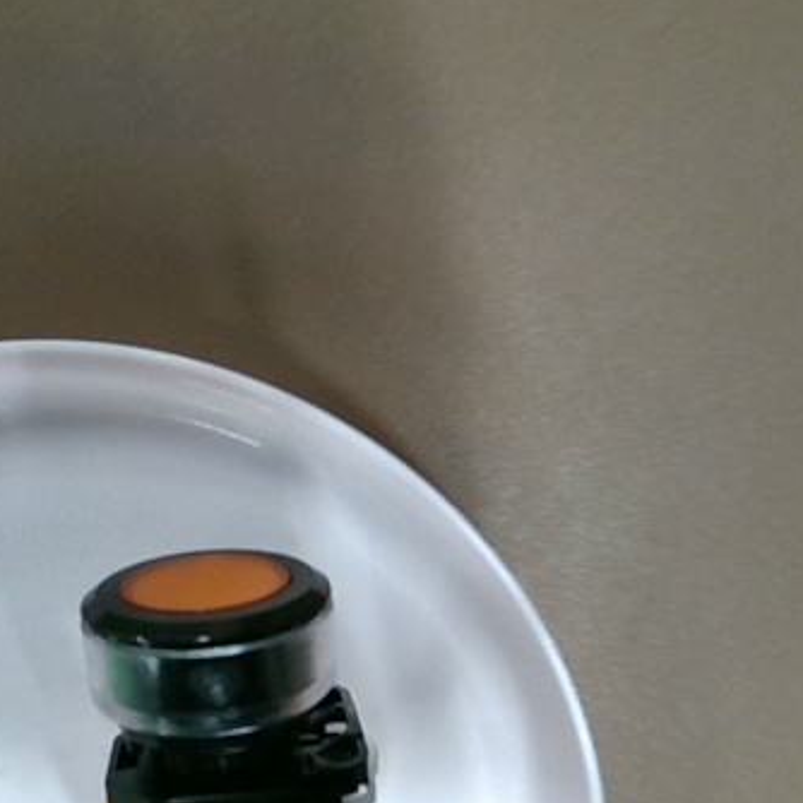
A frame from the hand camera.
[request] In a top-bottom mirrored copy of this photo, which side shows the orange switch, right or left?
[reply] left
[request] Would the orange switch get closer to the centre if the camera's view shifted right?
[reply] no
